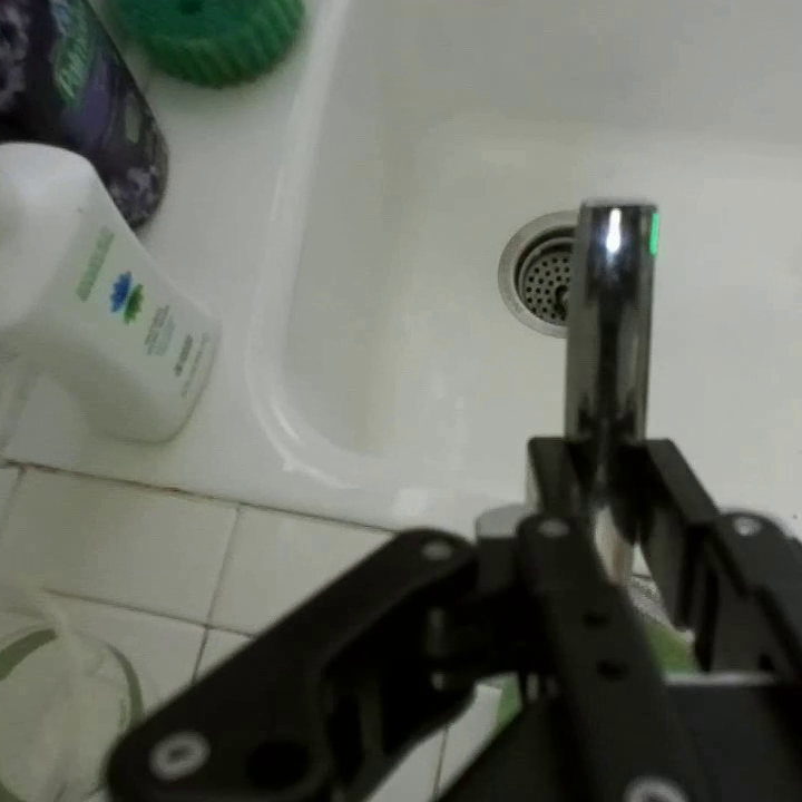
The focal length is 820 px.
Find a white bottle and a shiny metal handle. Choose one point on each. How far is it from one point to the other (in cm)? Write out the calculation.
White bottle: at (40, 280), depth ≈ 27.5 cm
Shiny metal handle: at (615, 235), depth ≈ 16.1 cm
Offset in the image plane ≈ 17.2 cm
Depth offset = 27.5 − 16.1 = 11.4 cm
Total distance = √(offset in the image plane² + depth offset²) = √(17.2² + 11.4²) = 20.6 cm
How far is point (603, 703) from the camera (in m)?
0.083
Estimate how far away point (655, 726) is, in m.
0.077
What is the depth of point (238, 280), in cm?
42.5
